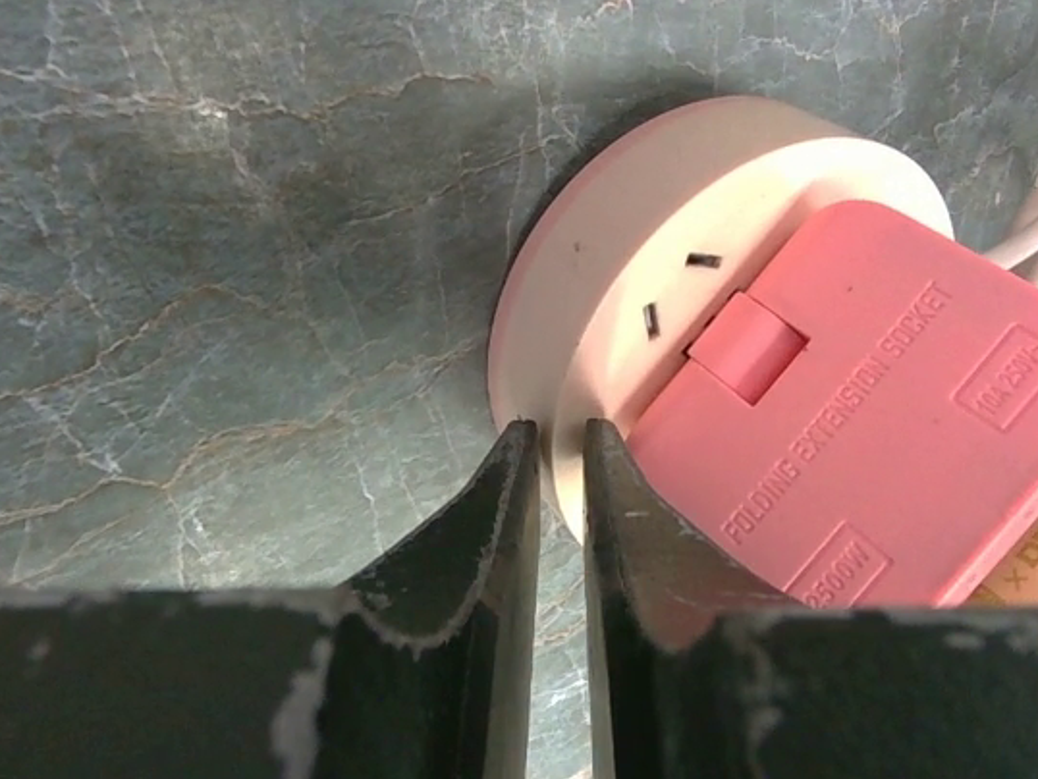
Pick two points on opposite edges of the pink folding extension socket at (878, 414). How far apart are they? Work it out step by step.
Actual span: about 5.8 cm
Edge pixels: (735, 295), (1021, 533)
Apparent span = sqrt((1021 - 735)^2 + (533 - 295)^2) = 372 px
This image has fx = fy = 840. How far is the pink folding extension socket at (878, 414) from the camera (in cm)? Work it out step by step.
Distance from the camera = focal length * actual span / apparent span = 840 * 5.8 / 372 = 13.1 cm
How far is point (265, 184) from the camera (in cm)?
12.4
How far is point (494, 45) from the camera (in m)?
0.139
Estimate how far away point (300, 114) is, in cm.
12.3
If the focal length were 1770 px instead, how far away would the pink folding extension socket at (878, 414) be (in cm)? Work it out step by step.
Distance from the camera = focal length * actual span / apparent span = 1770 * 5.8 / 372 = 27.6 cm
